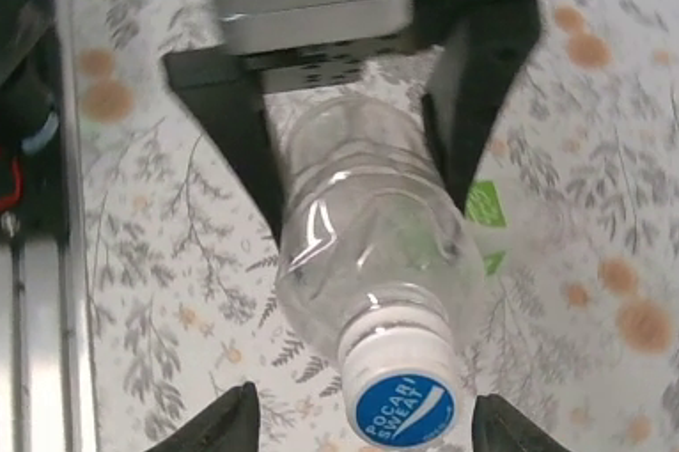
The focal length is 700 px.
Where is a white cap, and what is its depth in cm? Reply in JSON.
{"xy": [399, 366], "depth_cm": 16.4}
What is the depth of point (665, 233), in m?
0.538
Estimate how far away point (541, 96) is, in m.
0.581
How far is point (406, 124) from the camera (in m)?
0.269
